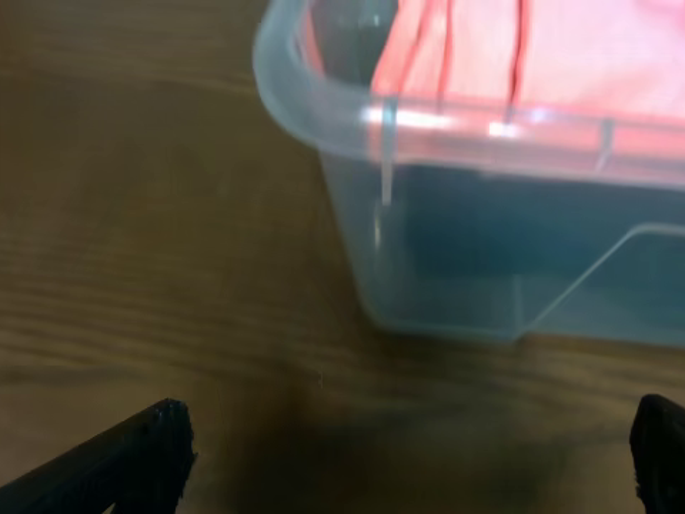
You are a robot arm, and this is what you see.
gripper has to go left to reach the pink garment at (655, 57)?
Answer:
nope
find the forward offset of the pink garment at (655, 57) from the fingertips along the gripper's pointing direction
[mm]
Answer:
72 millimeters
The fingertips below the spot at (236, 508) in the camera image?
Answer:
nope
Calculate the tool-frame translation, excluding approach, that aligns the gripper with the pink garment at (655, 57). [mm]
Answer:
right: 73 millimeters, up: 66 millimeters
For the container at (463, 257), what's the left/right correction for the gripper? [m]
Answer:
right: 0.021 meters
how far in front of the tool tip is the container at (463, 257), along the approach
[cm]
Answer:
6.4 centimeters
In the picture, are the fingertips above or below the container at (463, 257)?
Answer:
below
